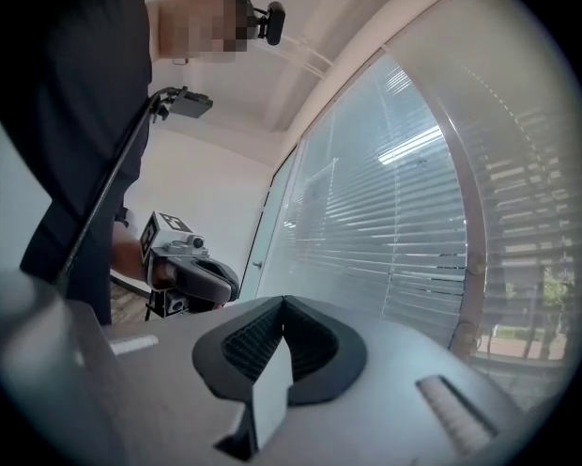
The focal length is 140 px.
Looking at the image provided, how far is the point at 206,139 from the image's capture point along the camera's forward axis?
5.235 ft

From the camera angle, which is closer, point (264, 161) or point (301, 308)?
point (301, 308)

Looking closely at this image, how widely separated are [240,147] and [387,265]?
2.210 metres

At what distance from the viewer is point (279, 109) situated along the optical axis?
66.28 inches

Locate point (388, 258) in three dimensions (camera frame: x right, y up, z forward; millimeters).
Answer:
(216, -58, 280)

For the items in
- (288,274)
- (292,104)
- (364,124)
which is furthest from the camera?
(292,104)

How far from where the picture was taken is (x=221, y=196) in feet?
5.432

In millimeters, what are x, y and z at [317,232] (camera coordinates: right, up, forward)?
(111, 2, 585)

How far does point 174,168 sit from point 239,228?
3.995 ft

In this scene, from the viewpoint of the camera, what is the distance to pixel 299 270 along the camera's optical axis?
0.613m

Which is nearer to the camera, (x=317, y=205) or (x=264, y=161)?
(x=317, y=205)

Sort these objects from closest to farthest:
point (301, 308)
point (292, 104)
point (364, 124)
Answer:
point (301, 308) → point (364, 124) → point (292, 104)

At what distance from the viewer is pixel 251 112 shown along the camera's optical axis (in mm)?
1752

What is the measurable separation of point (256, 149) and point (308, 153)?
4.163ft

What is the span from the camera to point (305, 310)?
8.0cm

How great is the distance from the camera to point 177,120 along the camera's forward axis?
1.414 meters

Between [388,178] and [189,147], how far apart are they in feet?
7.466

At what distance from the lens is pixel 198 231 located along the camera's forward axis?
1532 mm

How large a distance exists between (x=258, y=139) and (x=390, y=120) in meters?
2.065

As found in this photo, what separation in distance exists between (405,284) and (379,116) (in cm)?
55.2

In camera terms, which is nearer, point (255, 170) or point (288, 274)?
point (288, 274)

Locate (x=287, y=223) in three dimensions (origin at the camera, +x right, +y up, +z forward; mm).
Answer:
(-22, 65, 931)

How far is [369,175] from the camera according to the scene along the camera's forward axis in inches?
15.63
